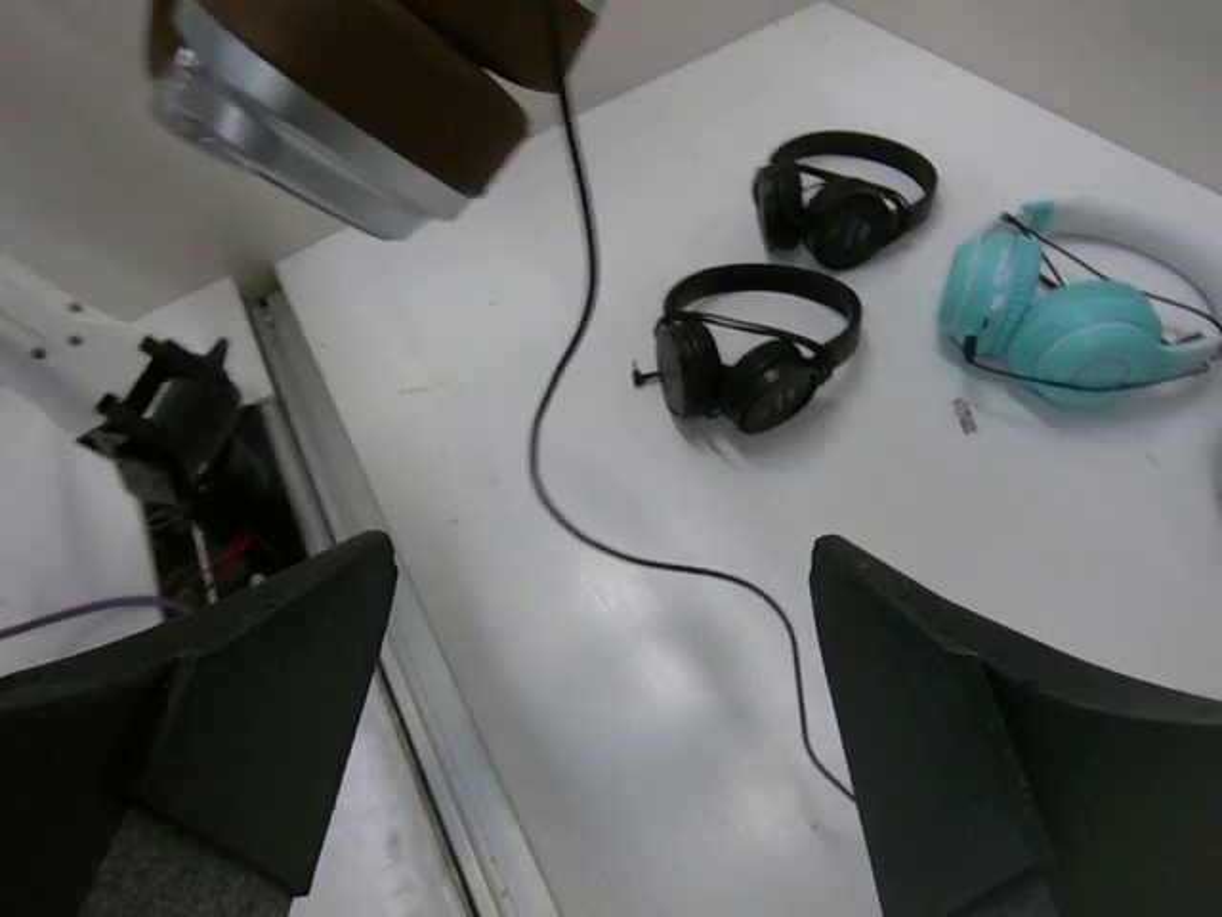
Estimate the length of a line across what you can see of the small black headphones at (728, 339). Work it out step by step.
True size ≈ 13.0 cm
Edges: (659, 322), (836, 366)
Size in pixels = √((836 - 659)² + (366 - 322)²) = 182 px
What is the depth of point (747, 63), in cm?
81.3
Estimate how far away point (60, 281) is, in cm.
66.6
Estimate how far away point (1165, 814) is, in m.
0.053
